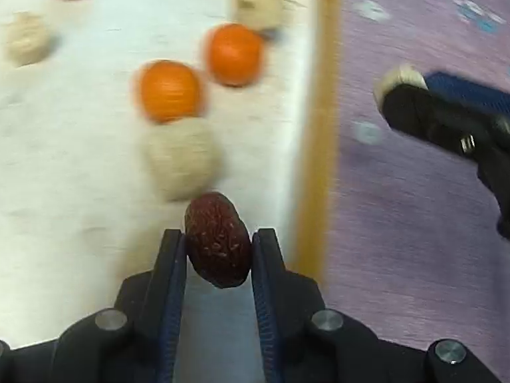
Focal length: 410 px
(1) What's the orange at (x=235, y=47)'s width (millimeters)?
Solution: 31mm
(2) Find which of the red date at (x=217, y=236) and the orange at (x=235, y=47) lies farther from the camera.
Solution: the orange
